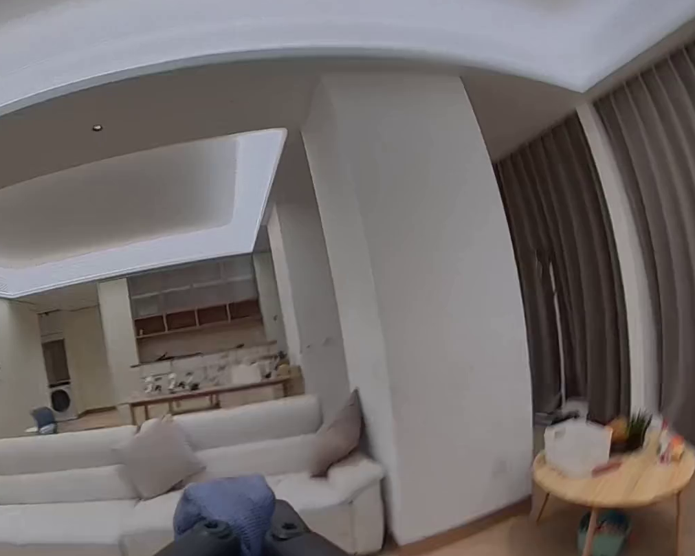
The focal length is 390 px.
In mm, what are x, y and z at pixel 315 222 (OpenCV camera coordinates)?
(-295, -544, 3816)

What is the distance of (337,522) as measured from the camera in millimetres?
1606

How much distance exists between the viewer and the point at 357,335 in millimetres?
1991

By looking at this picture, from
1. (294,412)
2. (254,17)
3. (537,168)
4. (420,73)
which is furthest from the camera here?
(537,168)

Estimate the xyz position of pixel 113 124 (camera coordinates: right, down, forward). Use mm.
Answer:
(-1126, -836, 1668)

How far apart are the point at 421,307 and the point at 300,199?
2.37 meters

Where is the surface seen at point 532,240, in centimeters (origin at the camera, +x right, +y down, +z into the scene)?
(170.8, -37.8, 342.1)

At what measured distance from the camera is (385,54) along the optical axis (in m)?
1.79

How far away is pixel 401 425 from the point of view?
1643 mm

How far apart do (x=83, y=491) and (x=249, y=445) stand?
1.09 metres

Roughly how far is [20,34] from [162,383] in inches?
130.83

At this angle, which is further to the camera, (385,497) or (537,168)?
(537,168)

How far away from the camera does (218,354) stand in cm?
503.4

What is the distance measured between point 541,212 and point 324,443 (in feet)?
8.91

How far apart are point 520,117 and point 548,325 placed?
174.6cm

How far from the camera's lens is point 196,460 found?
195.4 cm

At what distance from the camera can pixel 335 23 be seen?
1725mm

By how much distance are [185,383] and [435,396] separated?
109.98 inches

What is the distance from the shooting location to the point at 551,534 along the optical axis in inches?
60.75

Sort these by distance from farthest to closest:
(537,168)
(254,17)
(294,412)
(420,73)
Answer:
(537,168) → (294,412) → (420,73) → (254,17)

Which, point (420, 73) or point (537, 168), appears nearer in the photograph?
point (420, 73)

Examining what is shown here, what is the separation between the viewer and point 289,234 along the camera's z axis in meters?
3.73

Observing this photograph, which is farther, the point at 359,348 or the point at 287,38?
the point at 359,348
